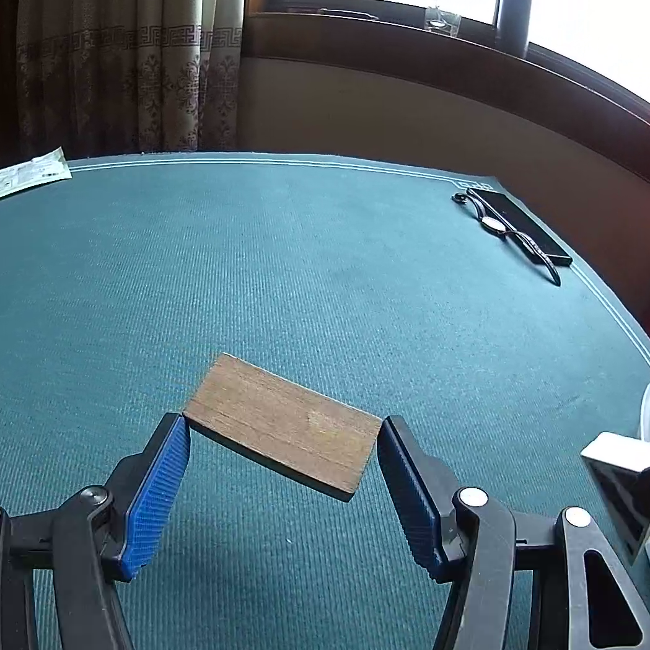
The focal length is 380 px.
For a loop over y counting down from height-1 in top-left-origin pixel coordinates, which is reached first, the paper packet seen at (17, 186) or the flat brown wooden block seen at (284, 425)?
the flat brown wooden block
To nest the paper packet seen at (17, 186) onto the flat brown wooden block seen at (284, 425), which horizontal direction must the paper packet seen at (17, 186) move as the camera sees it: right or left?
right
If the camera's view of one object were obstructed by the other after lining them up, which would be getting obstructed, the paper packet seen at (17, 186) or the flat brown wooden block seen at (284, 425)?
the paper packet
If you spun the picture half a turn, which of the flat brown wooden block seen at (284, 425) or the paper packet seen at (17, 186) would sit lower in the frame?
the paper packet
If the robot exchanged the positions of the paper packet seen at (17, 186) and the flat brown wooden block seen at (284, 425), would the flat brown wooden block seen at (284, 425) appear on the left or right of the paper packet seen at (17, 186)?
left
